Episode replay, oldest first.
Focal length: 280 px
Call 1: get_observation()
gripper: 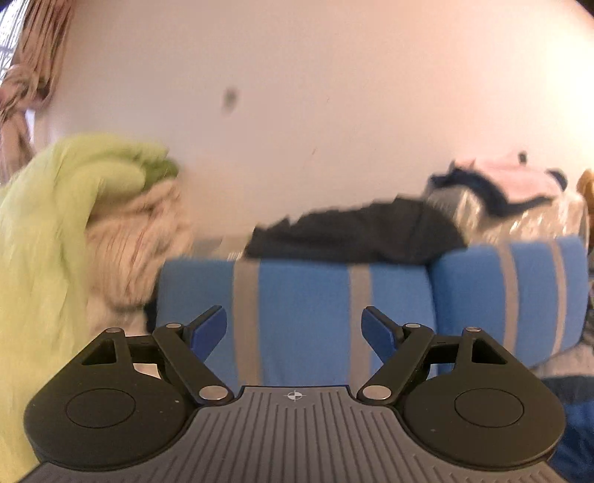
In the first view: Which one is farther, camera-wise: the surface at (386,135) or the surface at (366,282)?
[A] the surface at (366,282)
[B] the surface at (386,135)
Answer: B
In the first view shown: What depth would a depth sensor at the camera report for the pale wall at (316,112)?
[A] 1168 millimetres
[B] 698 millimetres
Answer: B
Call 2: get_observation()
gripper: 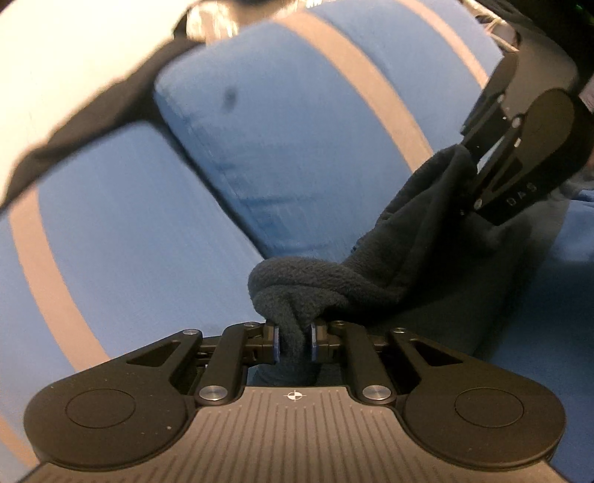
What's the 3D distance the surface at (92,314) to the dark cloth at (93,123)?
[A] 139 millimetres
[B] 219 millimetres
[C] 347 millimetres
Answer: B
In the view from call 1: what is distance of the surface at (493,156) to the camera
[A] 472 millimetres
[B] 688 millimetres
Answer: B
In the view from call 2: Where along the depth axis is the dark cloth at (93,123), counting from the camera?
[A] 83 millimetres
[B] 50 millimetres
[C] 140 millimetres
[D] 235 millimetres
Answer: D
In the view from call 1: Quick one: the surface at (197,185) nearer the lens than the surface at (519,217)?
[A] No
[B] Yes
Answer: A
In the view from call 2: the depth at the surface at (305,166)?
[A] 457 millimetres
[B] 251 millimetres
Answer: B
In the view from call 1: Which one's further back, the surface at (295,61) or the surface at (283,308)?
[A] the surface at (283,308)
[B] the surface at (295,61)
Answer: B
